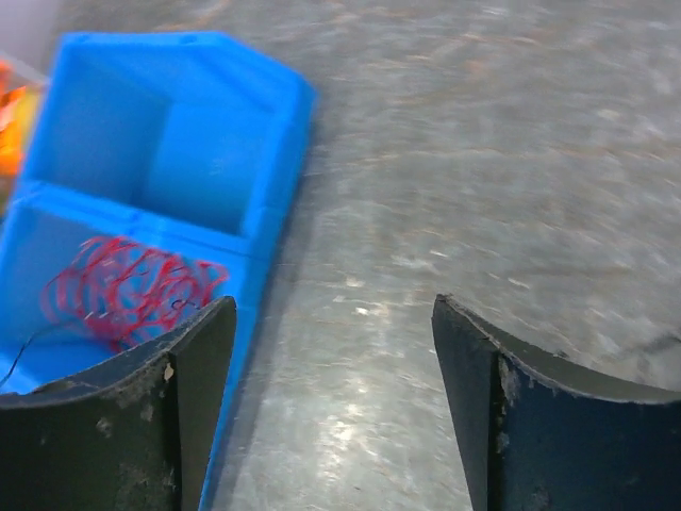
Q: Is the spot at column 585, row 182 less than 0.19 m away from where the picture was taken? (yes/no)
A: no
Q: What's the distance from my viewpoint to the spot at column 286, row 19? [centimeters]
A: 41.9
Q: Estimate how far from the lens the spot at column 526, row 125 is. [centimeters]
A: 30.6
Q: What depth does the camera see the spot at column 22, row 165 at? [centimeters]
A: 37.9
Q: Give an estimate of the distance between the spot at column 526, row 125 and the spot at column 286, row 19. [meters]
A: 0.264
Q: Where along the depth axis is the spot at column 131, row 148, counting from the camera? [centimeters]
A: 45.2
